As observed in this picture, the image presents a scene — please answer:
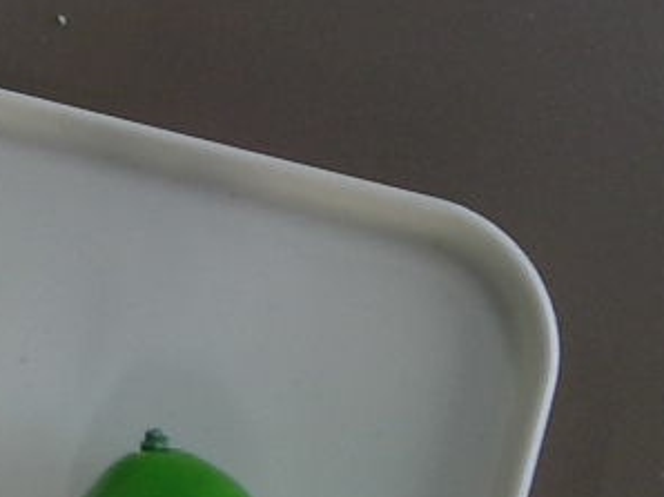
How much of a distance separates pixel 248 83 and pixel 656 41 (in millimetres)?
100

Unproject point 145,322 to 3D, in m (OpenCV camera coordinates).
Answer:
(-0.046, 0.018, 0.256)

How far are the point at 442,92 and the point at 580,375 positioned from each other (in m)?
0.075

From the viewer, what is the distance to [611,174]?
252 mm

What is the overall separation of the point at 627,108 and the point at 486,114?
0.033m

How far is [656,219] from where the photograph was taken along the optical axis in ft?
0.821

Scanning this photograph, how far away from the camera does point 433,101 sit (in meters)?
0.257

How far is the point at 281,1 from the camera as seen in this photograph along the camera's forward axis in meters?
0.262

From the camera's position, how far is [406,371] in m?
0.250

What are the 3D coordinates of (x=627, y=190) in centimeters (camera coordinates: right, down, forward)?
(7.0, -1.4, 25.1)

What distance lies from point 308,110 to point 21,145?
0.076 m

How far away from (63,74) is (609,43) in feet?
0.454

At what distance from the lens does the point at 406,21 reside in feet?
0.851

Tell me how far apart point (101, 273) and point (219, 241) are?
3.1 cm

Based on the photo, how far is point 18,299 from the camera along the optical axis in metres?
0.259

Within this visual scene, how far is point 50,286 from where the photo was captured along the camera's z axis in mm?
259

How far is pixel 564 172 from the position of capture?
0.829ft

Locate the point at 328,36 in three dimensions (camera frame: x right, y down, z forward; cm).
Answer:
(-0.1, -5.4, 26.1)
